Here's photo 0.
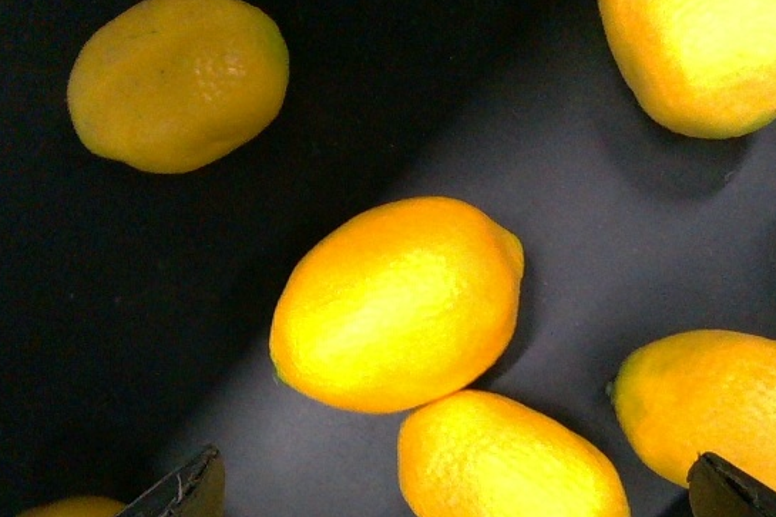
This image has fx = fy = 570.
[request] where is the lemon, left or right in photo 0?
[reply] left
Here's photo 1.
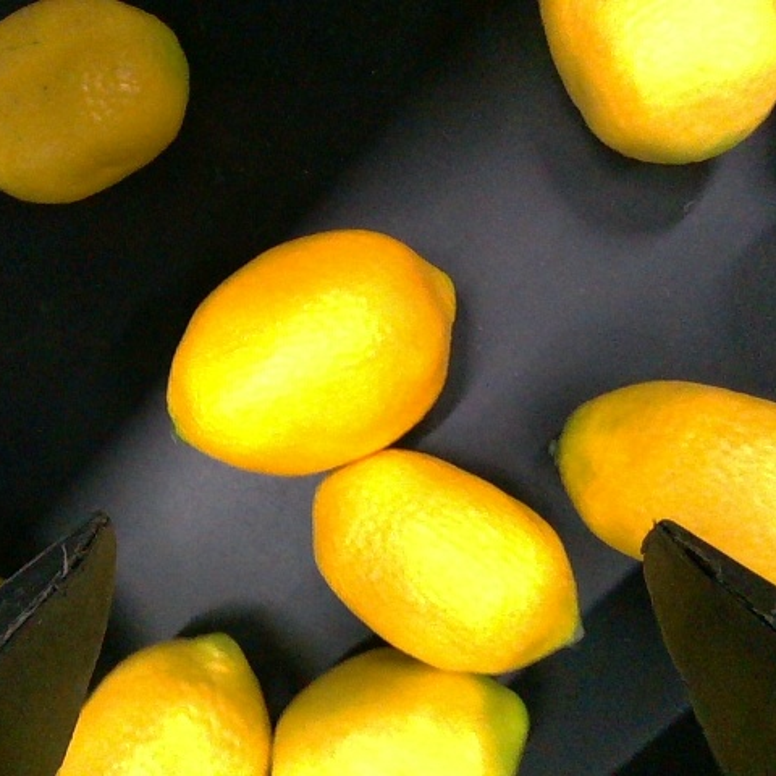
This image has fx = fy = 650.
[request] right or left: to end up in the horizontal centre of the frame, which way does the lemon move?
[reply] right
